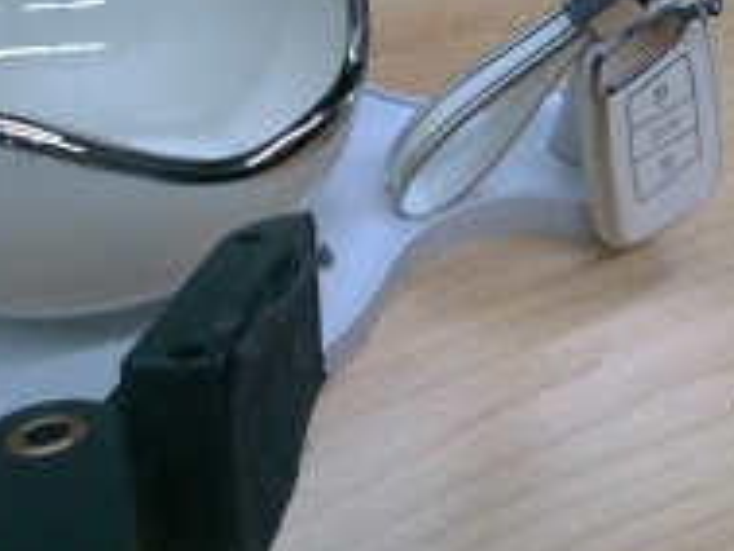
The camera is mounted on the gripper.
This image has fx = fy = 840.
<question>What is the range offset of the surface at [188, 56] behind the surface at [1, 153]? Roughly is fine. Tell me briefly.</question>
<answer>Depth difference is 100 mm.</answer>
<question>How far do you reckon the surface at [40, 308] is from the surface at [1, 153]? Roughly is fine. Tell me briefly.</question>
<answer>It comes to 47 mm.</answer>
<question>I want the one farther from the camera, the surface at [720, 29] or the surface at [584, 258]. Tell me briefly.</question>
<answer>The surface at [720, 29] is further away.</answer>
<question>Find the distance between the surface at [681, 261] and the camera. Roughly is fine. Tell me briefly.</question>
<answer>That's 255 mm.</answer>
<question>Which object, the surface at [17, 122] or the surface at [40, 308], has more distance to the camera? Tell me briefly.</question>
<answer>Probably the surface at [40, 308].</answer>
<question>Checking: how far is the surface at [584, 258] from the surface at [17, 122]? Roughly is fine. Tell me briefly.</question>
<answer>The distance is about 166 mm.</answer>
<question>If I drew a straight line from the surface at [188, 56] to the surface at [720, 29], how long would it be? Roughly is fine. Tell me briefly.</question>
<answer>About 227 mm apart.</answer>
